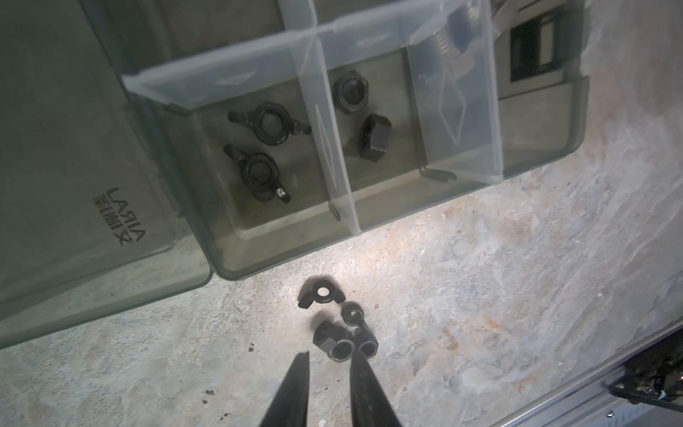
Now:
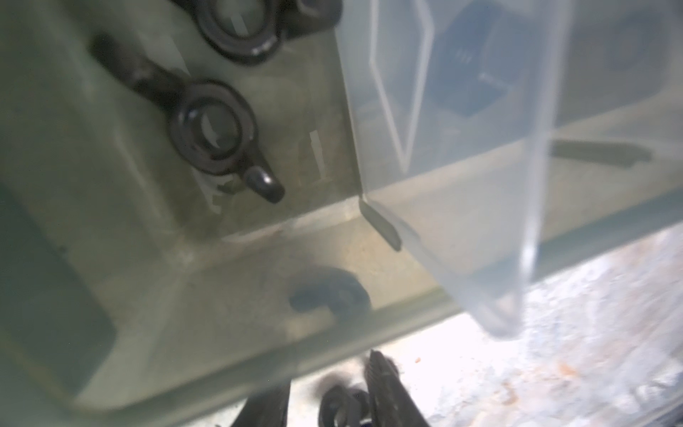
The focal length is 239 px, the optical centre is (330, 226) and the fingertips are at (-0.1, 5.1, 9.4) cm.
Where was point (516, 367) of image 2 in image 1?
[451, 318]
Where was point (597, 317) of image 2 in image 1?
[504, 281]
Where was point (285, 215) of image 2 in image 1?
[291, 211]
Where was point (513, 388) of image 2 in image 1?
[452, 335]
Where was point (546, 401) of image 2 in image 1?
[483, 350]
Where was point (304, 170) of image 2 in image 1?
[301, 189]
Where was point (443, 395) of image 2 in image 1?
[399, 336]
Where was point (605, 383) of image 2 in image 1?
[530, 338]
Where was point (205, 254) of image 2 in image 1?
[251, 231]
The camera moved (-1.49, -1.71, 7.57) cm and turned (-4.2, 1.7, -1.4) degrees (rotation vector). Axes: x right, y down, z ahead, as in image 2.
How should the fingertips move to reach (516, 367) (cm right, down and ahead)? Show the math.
Match in image 1: (451, 318)
Lens distortion: small
Corrected for the turn = (451, 318) rotated by (4.2, -1.7, 1.4) degrees = (437, 300)
Parallax in x = 437 - 516 = -79 px
Pixels from centre = 437 - 330 = 107 px
Depth = (focal length * move right - pixels from centre * move ahead) / parallax = (239 * (-1.49) - 107 * 7.57) / (-79) = (-356.11 - 809.99) / (-79) = -1166.1 / (-79) = 14.8 cm
Right of the camera: about 11.6 cm
Down from the camera: about 8.2 cm
From the fingertips = (right, down, depth) - fingertips = (11.6, 8.2, 14.8) - (-0.1, 5.1, 9.4) = (11.7, 3.1, 5.4) cm
Would the fingertips close on that exact spot? no
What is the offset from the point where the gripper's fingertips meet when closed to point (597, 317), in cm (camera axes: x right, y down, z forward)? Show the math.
Match in image 1: (504, 281)
Lens distortion: small
Corrected for the turn = (504, 281) rotated by (4.2, -1.7, 1.4) degrees = (490, 266)
Parallax in x = 490 - 597 = -107 px
Pixels from centre = 490 - 330 = 160 px
Depth = (focal length * move right - pixels from centre * move ahead) / parallax = (239 * (-1.49) - 160 * 7.57) / (-107) = (-356.11 - 1211.2) / (-107) = -1567.31 / (-107) = 14.6 cm
Right of the camera: about 16.5 cm
Down from the camera: about 5.2 cm
From the fingertips = (right, down, depth) - fingertips = (16.5, 5.2, 14.6) - (-0.1, 5.1, 9.4) = (16.6, 0.1, 5.2) cm
Would the fingertips close on that exact spot? no
